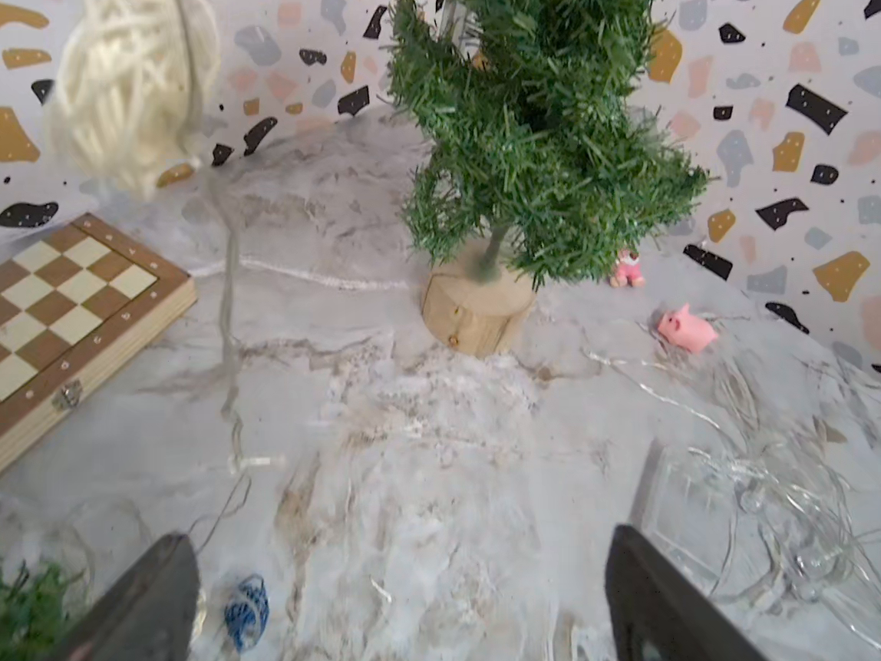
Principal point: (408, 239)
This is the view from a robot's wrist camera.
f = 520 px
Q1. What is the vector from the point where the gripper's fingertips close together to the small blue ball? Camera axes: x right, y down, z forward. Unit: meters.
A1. (-0.090, 0.138, 0.204)

